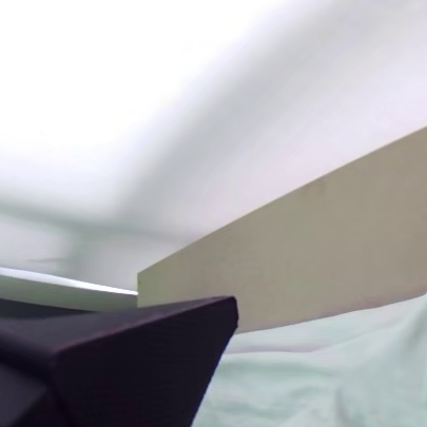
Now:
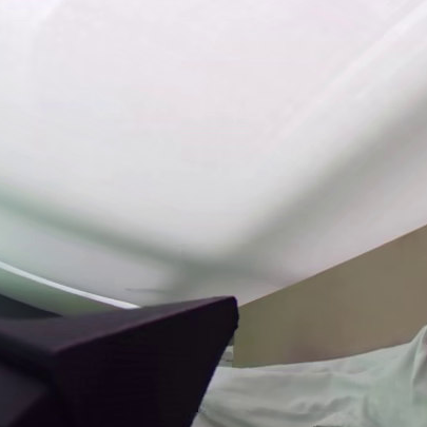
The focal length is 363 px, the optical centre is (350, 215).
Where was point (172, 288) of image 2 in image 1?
[72, 255]
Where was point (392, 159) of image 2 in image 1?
[293, 80]
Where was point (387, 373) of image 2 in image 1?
[295, 364]
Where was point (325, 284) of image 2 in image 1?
[223, 243]
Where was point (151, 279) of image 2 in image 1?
[48, 247]
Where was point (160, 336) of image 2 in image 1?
on the gripper
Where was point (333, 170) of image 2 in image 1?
[216, 98]
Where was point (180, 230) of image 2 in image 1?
[58, 188]
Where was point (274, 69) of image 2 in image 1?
out of view
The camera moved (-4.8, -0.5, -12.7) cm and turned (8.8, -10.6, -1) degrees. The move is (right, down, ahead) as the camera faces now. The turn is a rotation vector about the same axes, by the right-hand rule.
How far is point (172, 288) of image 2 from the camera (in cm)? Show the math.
Same point in image 1: (72, 255)
Lens distortion: too large to triangulate
Depth by eye ≈ 88.4 cm
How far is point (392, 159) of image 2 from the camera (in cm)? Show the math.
Same point in image 1: (293, 80)
Lens distortion: too large to triangulate
Depth by eye ≈ 50.0 cm
